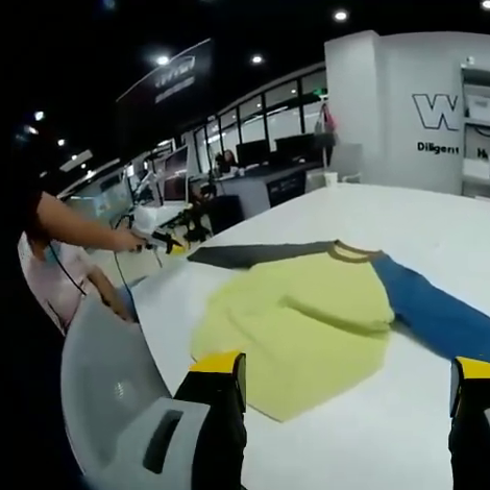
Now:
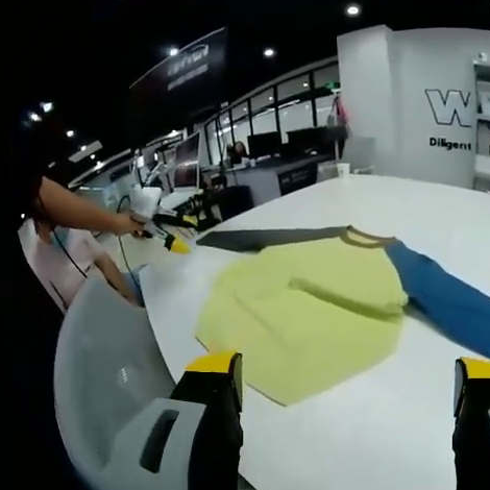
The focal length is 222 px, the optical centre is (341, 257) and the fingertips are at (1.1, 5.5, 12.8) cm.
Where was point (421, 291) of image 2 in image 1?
[407, 306]
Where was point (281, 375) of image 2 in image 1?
[276, 392]
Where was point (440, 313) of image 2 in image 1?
[426, 327]
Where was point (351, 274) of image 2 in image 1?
[339, 291]
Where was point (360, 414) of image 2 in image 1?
[351, 427]
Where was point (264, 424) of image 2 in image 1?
[262, 438]
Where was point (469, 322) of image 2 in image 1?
[455, 335]
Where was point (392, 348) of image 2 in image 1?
[379, 364]
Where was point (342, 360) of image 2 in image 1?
[332, 376]
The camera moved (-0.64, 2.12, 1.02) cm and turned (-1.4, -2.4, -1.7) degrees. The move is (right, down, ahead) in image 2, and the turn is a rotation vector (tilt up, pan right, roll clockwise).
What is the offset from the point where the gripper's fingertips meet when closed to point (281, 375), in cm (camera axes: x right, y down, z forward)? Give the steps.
Same point in image 1: (276, 392)
Lens distortion: too large to triangulate
Estimated depth ≈ 23.1 cm
Right of the camera ≈ -7.2 cm
Down from the camera ≈ 14.2 cm
From the fingertips = (right, down, depth) - fingertips = (-7.2, 14.2, 23.1) - (1.1, 5.5, 12.8) = (-8.3, 8.7, 10.3) cm
Between the fingers? no
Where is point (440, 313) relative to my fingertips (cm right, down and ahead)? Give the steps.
Same point in image 1: (426, 327)
Lens distortion: too large to triangulate
Estimated depth ≈ 29.0 cm
Right of the camera ≈ 14.2 cm
Down from the camera ≈ 8.0 cm
From the fingertips = (right, down, depth) - fingertips = (14.2, 8.0, 29.0) - (1.1, 5.5, 12.8) = (13.1, 2.5, 16.2) cm
Between the fingers? no
